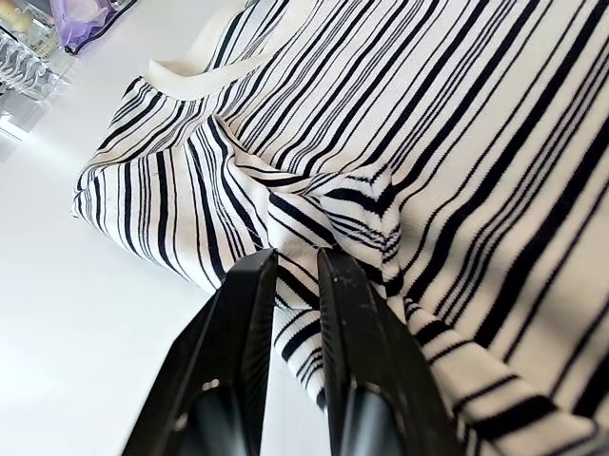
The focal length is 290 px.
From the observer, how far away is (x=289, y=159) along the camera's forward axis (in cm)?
14.2

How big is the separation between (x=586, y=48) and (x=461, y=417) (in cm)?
12.5

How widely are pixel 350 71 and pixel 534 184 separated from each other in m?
0.102

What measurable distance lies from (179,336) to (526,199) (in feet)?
0.342

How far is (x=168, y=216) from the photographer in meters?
0.151

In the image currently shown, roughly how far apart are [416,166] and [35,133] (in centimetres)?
53.0

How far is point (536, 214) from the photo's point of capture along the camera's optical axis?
0.086 meters

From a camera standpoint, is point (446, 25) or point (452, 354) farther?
point (446, 25)

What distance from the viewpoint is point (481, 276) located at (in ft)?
0.288

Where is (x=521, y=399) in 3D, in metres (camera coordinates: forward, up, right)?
(0.068, -0.036, 0.050)

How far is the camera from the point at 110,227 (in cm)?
16.7

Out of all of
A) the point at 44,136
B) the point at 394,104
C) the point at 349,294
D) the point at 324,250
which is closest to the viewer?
the point at 349,294

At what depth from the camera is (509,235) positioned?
0.086 m

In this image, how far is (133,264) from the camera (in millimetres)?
178

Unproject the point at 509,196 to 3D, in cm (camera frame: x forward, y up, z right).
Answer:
(9.2, 1.5, 6.4)

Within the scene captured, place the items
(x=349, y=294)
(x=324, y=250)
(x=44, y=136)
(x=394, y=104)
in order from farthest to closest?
(x=44, y=136), (x=394, y=104), (x=324, y=250), (x=349, y=294)

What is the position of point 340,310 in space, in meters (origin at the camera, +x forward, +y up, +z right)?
(0.064, -0.015, 0.007)

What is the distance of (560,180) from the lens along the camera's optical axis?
8.7 cm

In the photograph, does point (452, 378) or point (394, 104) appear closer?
point (452, 378)

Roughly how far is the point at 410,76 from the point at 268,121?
7.5cm

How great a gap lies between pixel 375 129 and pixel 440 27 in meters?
0.055

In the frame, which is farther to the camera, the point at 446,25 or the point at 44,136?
the point at 44,136

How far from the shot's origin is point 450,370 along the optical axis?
0.245 feet
